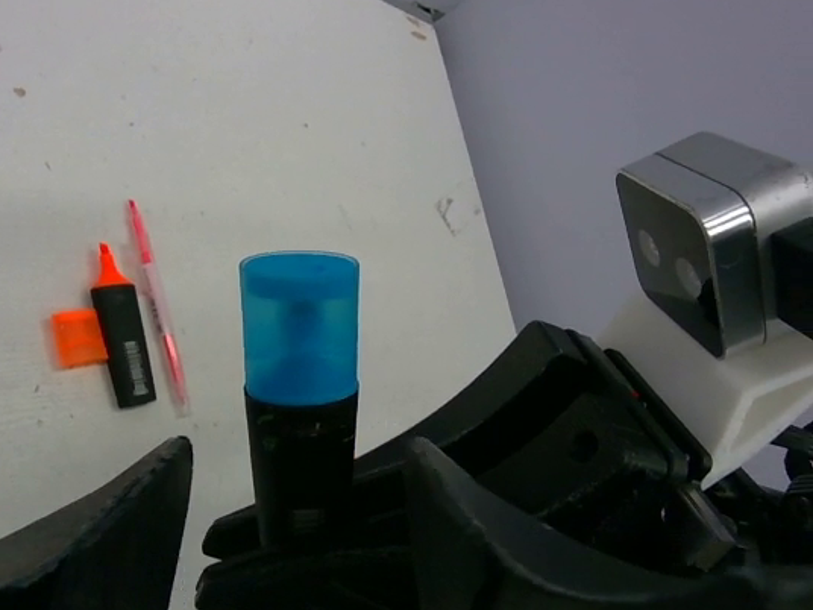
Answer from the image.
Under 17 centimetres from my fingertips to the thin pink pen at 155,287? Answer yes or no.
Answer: No.
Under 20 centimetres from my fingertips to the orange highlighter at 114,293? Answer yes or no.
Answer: No.
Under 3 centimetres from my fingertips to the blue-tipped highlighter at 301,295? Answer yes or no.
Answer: No.
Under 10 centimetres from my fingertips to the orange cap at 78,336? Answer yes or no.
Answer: No.
